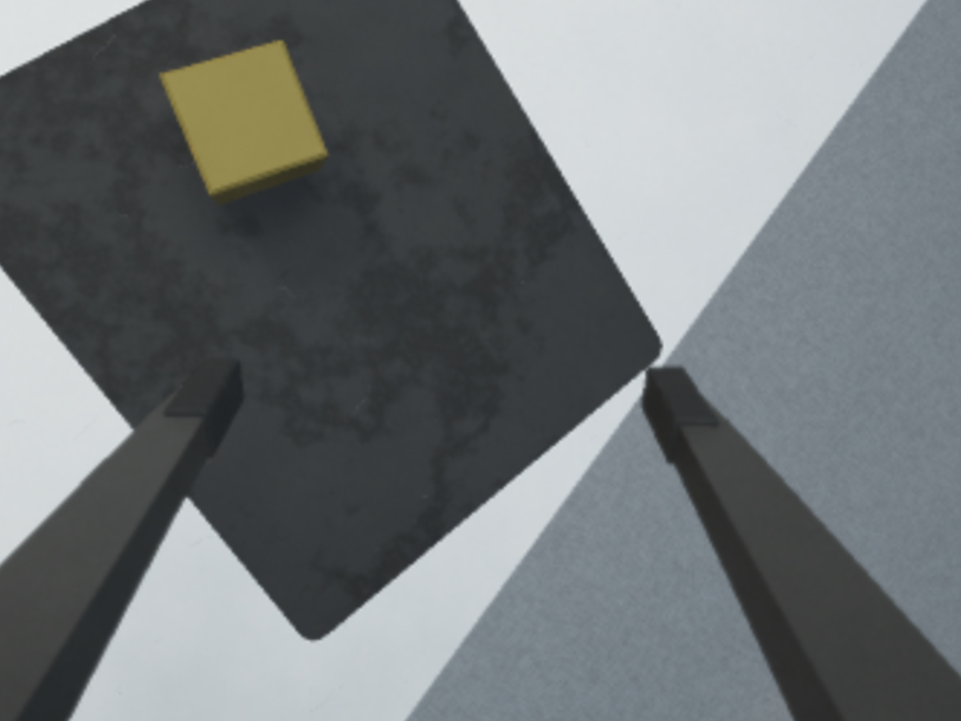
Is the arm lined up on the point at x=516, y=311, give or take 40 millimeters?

nope

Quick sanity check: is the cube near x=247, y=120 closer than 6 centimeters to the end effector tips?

nope

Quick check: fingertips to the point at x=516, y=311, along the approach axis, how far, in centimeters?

14.3

